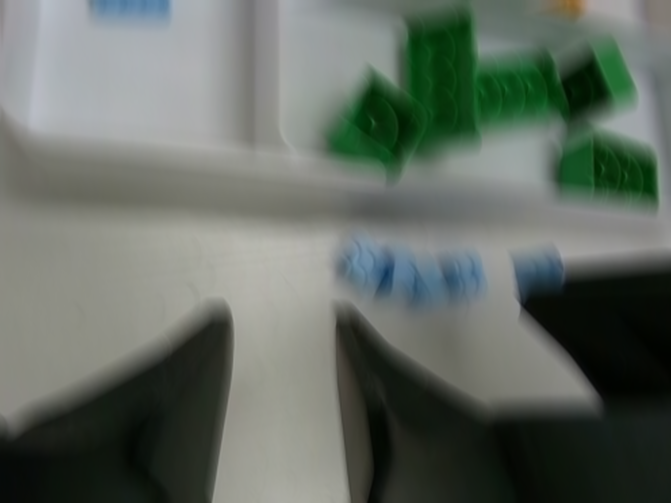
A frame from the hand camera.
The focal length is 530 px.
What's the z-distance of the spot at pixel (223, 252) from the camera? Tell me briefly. Maybe 0.219 metres.
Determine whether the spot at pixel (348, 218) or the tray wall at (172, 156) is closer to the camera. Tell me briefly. Closer: the tray wall at (172, 156)
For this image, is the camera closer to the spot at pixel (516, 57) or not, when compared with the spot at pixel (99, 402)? Nope.
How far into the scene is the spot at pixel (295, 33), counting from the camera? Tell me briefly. I'd say 0.247 metres.
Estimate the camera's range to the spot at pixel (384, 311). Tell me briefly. Close to 0.241 metres.
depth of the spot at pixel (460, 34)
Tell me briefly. Estimated at 0.255 metres.
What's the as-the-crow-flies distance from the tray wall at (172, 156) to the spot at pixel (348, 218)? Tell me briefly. That's roughly 0.093 metres.
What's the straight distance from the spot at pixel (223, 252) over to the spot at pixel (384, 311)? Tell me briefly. They're about 0.077 metres apart.
